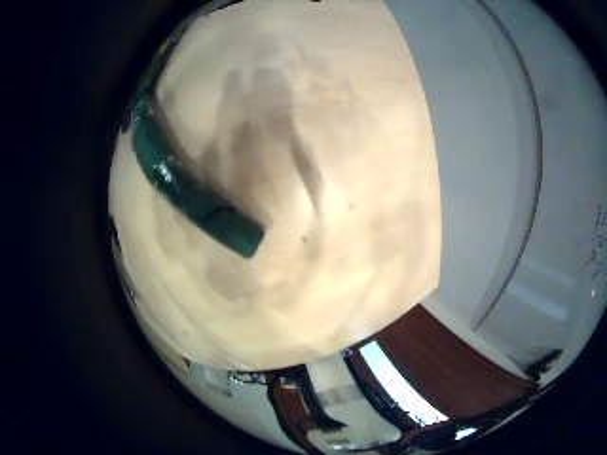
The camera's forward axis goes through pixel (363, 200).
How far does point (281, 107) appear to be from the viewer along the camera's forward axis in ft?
0.34

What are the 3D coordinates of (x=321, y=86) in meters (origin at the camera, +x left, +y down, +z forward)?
(0.043, -0.114, 0.114)

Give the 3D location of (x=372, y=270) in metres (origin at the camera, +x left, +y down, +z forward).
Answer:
(-0.012, 0.099, 0.189)

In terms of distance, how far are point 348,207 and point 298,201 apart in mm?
52

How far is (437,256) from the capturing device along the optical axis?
0.27 meters

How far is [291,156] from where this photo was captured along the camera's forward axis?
0.12 metres

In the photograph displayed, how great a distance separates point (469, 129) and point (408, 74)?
508 millimetres

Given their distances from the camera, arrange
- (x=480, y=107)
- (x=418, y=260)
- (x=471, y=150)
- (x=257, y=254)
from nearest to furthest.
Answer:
(x=257, y=254) → (x=418, y=260) → (x=480, y=107) → (x=471, y=150)

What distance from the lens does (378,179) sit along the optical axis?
0.539 ft

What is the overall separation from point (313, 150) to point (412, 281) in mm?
273

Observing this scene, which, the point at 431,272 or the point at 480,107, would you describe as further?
the point at 480,107

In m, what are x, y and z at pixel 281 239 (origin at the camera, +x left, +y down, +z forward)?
(0.083, 0.040, 0.128)

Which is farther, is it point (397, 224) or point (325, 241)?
point (397, 224)

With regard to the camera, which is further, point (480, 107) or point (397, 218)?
point (480, 107)

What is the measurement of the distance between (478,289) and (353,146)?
109.7 cm

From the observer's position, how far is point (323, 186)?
0.14 m

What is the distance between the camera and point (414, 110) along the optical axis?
0.553 ft

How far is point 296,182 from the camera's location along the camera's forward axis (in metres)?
0.12

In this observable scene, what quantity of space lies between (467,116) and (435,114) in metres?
0.17

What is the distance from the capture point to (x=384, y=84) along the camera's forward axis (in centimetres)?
14.2

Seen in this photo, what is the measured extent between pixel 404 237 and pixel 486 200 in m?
0.59

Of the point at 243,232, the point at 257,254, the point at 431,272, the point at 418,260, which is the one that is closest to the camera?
the point at 243,232

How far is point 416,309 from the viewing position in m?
1.12
